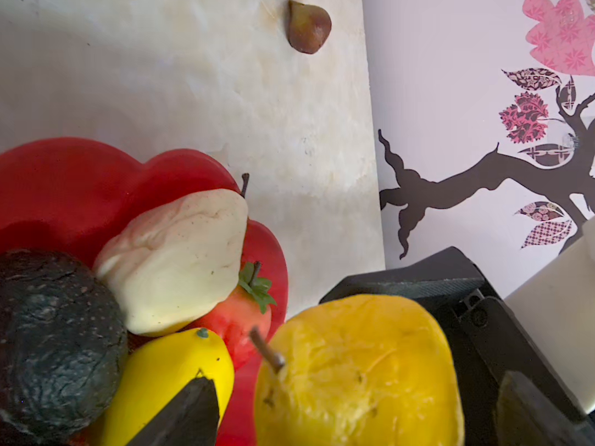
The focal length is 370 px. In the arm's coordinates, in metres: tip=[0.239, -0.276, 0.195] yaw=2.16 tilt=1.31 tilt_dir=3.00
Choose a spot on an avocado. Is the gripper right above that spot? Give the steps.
Avocado: at (42, 350)
Spot straight below the gripper: (42, 376)
Error right in the picture ≈ -0.001 m
Error up in the picture ≈ 0.009 m
Picture right, in the arm's axes = (cos(yaw), sin(yaw)) = (cos(2.16), sin(2.16)) = (-0.556, 0.831)
Picture up, in the arm's axes = (-sin(yaw), cos(yaw)) = (-0.831, -0.556)
Move = error right × picture right + error up × picture up = -0.001 × (-0.556, 0.831) + 0.009 × (-0.831, -0.556) = (-0.007, -0.006) m
Target = tip + move = (0.239, -0.276) + (-0.007, -0.006) = (0.232, -0.282) m
Length of the move = √((-0.007)² + (-0.006)²) = 0.009 m
Lined up (within 0.02 m)? 0.009 < 0.02, so yes
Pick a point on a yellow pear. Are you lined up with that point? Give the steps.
Yellow pear: at (357, 412)
Spot straight below the gripper: (42, 376)
Error right in the picture ≈ -0.013 m, ignoring height (the point only appears right of the landing spot because of the viewpoint)
Error up in the picture ≈ 0.000 m
Picture right, in the arm's axes = (cos(yaw), sin(yaw)) = (cos(2.16), sin(2.16)) = (-0.556, 0.831)
Picture up, in the arm's axes = (-sin(yaw), cos(yaw)) = (-0.831, -0.556)
Move = error right × picture right + error up × picture up = -0.013 × (-0.556, 0.831) + 0.000 × (-0.831, -0.556) = (0.007, -0.011) m
Target = tip + move = (0.239, -0.276) + (0.007, -0.011) = (0.246, -0.287) m
Length of the move = √(0.007² + (-0.011)²) = 0.013 m
Lined up (within 0.02 m)? 0.013 < 0.02, so yes
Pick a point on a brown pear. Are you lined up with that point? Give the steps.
Brown pear: at (310, 26)
Spot straight below the gripper: (42, 376)
Error right in the picture ≈ 0.196 m
Error up in the picture ≈ 0.317 m
Picture right, in the arm's axes = (cos(yaw), sin(yaw)) = (cos(2.16), sin(2.16)) = (-0.556, 0.831)
Picture up, in the arm's axes = (-sin(yaw), cos(yaw)) = (-0.831, -0.556)
Move = error right × picture right + error up × picture up = 0.196 × (-0.556, 0.831) + 0.317 × (-0.831, -0.556) = (-0.372, -0.013) m
Target = tip + move = (0.239, -0.276) + (-0.372, -0.013) = (-0.133, -0.289) m
Length of the move = √((-0.372)² + (-0.013)²) = 0.372 m
Lined up (within 0.02 m)? 0.372 ≥ 0.02, so no
